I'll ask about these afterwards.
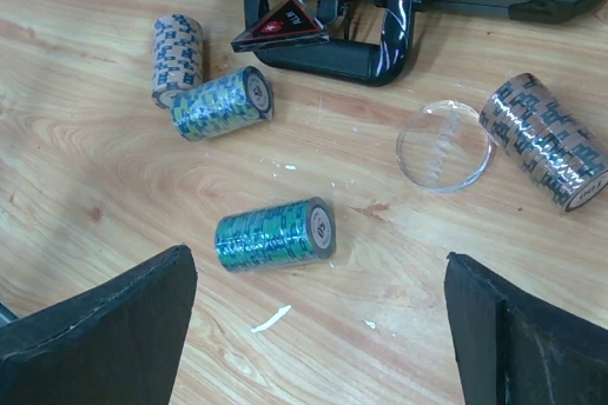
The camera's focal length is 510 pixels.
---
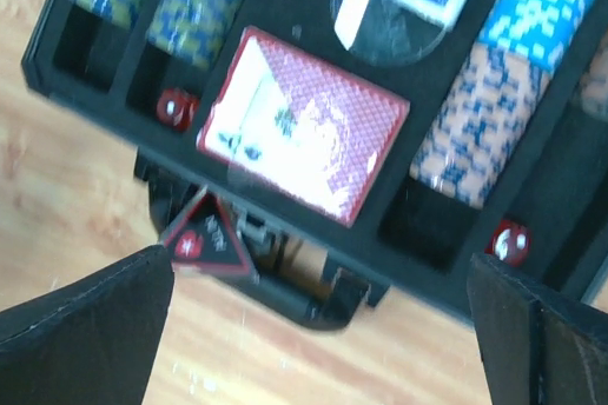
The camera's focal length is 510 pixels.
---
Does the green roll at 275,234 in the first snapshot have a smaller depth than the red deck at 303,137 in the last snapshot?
no
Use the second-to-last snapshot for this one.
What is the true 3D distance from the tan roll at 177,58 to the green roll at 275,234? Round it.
0.18 metres
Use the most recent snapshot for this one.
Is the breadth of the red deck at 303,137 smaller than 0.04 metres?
no
